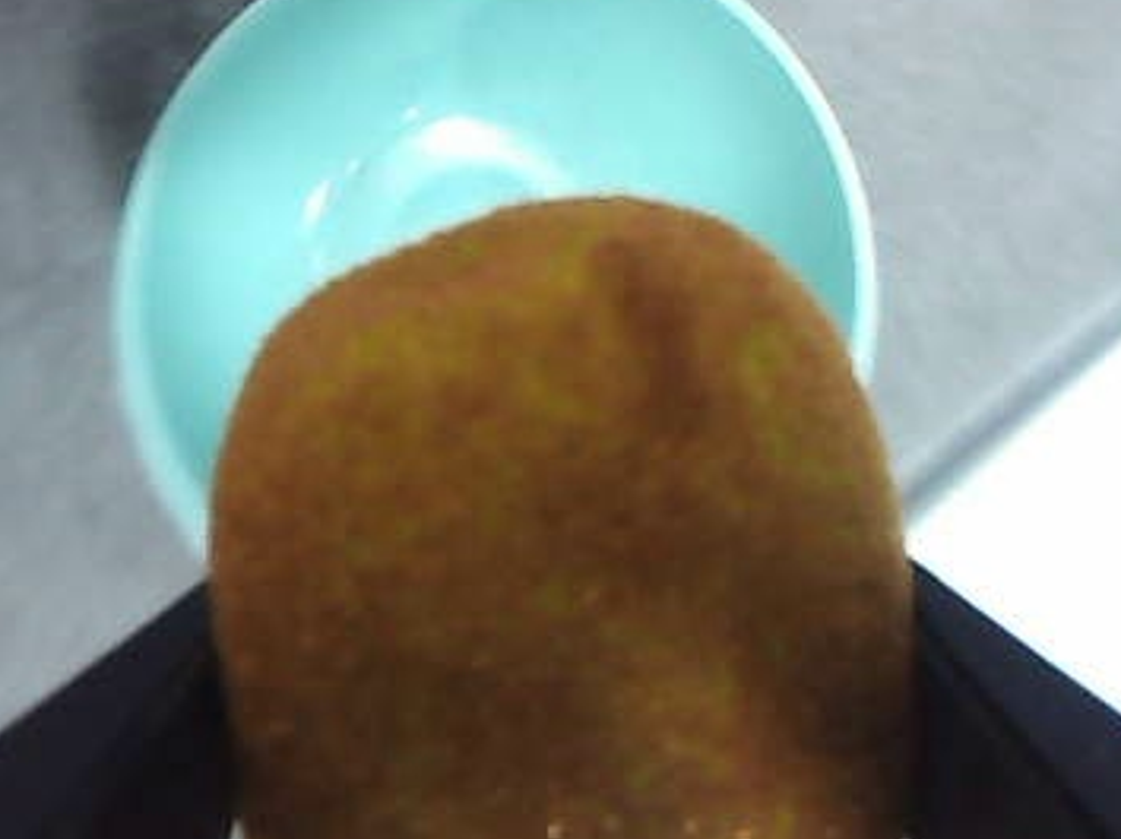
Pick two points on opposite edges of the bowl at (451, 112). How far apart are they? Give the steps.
True size ≈ 11.7 cm
Opposite edges: (114, 288), (821, 98)
Size in pixels = √((821 - 114)² + (288 - 98)²) = 732 px
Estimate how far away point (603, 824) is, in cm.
9.5
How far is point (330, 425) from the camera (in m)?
0.097
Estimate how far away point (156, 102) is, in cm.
26.9
